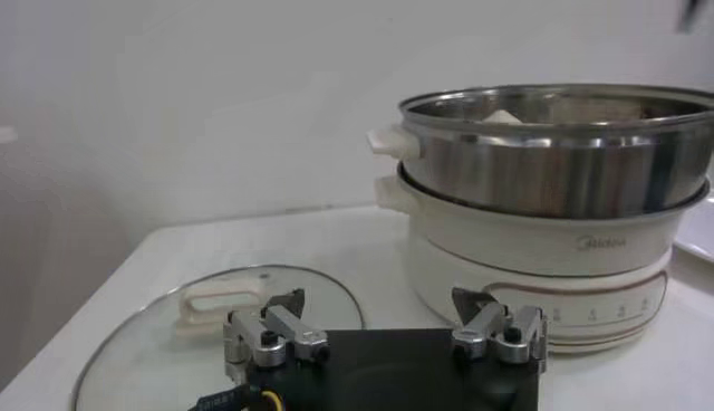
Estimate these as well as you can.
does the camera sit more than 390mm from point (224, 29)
Yes.
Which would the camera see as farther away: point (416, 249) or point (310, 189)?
Point (310, 189).
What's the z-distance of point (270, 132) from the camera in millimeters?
648mm.
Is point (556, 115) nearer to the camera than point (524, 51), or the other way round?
Point (556, 115).
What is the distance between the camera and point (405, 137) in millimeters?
352mm.
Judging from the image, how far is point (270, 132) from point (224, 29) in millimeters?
174mm.
